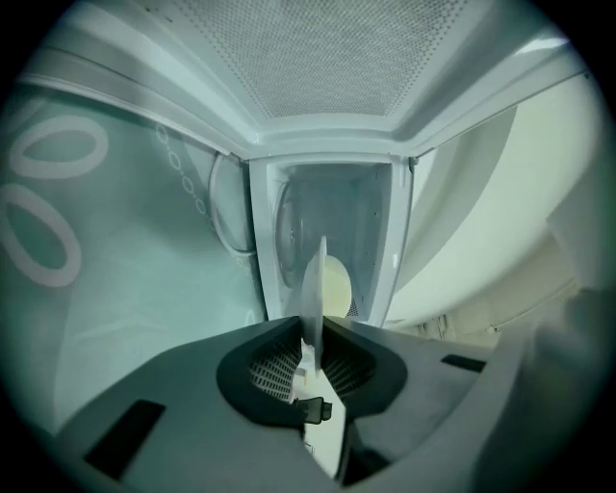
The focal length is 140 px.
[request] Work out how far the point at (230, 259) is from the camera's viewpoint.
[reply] Estimated at 19.7 cm.
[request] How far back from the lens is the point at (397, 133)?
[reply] Close to 11.2 cm.
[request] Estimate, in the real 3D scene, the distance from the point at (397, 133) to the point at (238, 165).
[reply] The distance is about 20.9 cm.
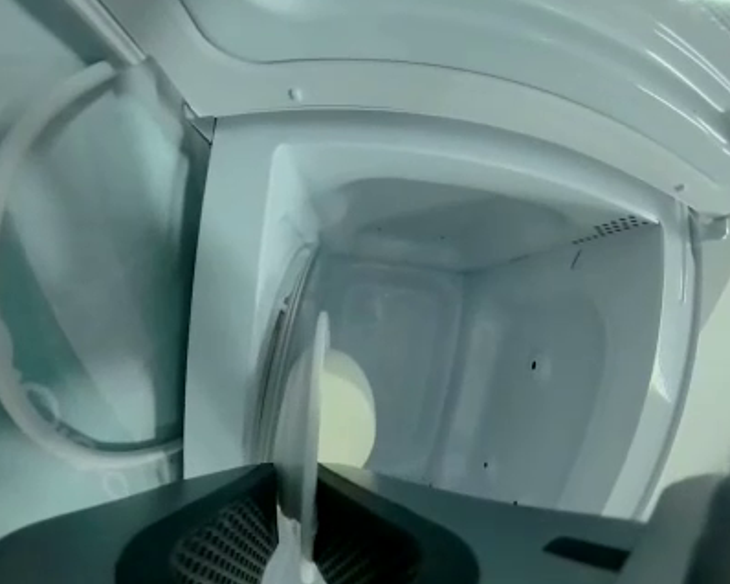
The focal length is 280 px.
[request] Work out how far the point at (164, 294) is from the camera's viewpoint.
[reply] Estimated at 9.8 cm.
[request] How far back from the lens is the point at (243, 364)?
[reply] Close to 9.7 cm.
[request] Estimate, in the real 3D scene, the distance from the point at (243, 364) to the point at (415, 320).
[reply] The distance is about 27.5 cm.
